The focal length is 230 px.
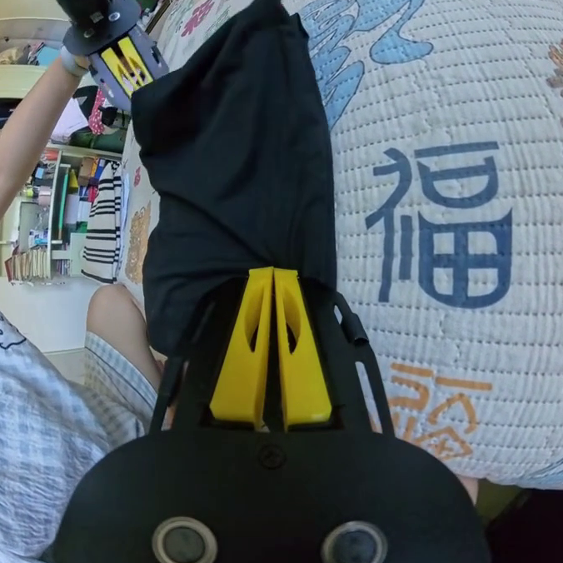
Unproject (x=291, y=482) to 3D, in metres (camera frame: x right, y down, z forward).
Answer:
(0.002, 0.044, 0.040)

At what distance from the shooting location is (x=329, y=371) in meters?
0.070

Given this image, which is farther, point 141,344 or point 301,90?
point 141,344

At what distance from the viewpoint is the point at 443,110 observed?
79 millimetres

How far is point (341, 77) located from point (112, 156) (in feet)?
7.298

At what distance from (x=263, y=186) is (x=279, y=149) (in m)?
0.027

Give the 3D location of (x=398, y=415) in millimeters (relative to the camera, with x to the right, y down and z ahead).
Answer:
(58, 66, 97)

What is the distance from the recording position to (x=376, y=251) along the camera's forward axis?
11.1 centimetres

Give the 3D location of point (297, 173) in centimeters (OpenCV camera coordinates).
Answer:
(1.1, -6.7, 13.7)

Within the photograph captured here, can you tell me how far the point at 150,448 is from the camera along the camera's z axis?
43mm

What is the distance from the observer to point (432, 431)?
0.280ft

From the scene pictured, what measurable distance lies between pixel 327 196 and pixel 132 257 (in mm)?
443

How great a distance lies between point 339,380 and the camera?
6.7cm

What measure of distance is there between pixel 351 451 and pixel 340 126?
0.152m

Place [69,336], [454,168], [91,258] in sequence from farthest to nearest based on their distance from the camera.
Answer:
1. [69,336]
2. [91,258]
3. [454,168]

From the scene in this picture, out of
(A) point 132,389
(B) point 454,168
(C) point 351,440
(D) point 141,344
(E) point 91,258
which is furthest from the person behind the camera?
(E) point 91,258

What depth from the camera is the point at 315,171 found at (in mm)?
130

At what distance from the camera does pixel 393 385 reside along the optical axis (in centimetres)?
10.1

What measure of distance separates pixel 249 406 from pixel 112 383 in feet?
1.457

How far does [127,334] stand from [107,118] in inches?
49.06

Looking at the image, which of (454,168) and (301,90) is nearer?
(454,168)

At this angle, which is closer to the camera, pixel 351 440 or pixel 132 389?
pixel 351 440

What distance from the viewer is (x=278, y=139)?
0.456 feet
